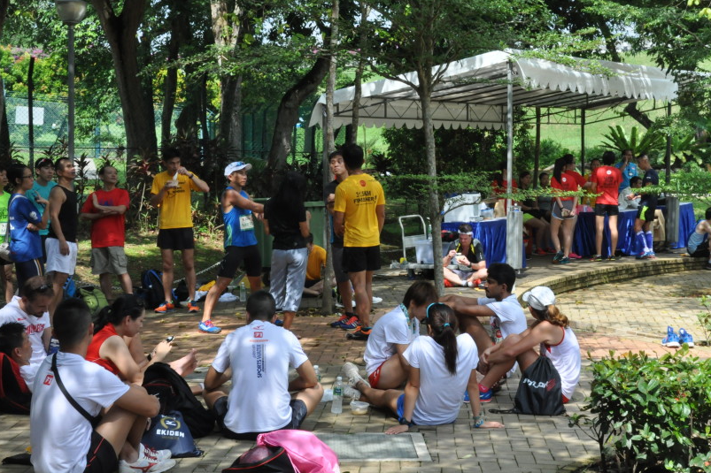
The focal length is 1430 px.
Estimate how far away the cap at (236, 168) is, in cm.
1311.5
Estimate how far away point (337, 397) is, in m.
8.777
